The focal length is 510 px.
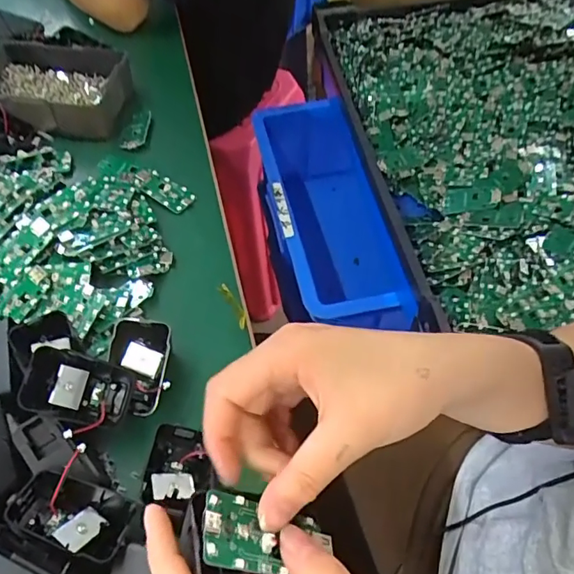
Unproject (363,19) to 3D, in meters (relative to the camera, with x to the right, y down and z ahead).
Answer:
(0.110, -0.390, 0.773)

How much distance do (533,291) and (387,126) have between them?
312 millimetres

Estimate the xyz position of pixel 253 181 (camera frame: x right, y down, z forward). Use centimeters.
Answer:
(-6.9, -20.9, 103.0)

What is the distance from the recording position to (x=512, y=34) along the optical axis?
0.76m

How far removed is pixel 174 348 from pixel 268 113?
0.50 meters

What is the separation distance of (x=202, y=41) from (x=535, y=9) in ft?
1.86

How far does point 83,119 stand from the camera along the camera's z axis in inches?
21.84

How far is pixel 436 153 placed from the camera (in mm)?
705

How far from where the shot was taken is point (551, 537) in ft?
1.05

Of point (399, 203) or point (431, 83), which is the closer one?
point (399, 203)

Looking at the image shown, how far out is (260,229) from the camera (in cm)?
110.6

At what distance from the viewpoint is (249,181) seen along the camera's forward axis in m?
1.03

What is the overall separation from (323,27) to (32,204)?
50.3cm

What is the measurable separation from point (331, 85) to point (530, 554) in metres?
0.65

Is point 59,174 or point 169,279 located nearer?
point 169,279

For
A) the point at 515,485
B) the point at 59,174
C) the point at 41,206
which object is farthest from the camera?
the point at 59,174

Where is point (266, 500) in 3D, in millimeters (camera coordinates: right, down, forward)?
(-9, 95, 221)

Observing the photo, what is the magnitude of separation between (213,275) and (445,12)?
616 millimetres

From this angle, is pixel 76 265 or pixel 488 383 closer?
pixel 488 383

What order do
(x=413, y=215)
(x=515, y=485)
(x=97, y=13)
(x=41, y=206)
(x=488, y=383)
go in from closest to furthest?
(x=488, y=383), (x=515, y=485), (x=41, y=206), (x=413, y=215), (x=97, y=13)

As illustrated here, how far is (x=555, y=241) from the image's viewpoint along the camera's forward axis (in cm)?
54.6

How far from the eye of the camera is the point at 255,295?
1.26 meters

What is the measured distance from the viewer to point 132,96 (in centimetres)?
60.5
